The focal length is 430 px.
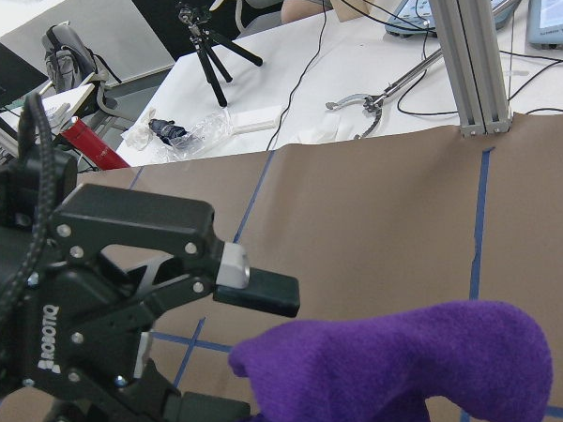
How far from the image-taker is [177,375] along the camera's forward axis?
66.4 centimetres

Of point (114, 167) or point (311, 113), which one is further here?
point (114, 167)

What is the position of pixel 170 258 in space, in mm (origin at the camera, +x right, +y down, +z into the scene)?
(-54, 23, 212)

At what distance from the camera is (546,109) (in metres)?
0.746

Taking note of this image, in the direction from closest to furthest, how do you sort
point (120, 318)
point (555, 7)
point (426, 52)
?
point (120, 318), point (555, 7), point (426, 52)

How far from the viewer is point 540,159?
578mm

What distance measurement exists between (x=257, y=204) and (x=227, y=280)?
600 mm

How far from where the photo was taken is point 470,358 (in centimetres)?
18.8

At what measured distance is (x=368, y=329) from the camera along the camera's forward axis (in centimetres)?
18.7

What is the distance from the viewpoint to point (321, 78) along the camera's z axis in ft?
3.748

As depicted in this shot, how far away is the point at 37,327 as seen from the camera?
0.689 feet

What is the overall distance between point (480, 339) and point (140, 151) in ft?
4.387

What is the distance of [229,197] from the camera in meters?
0.859

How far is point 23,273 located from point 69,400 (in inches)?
3.03

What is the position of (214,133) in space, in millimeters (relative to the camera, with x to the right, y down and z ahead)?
(-186, -215, 1203)

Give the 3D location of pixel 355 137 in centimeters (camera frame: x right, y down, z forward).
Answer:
(16.0, -16.0, 93.8)

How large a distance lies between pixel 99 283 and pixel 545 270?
19.06 inches

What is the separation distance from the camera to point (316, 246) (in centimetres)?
68.0

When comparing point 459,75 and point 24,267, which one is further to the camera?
point 459,75

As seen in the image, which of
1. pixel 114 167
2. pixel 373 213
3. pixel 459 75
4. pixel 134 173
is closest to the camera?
pixel 459 75

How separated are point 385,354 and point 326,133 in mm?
854

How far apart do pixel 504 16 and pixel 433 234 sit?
622mm

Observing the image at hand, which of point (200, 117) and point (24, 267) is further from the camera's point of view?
point (200, 117)
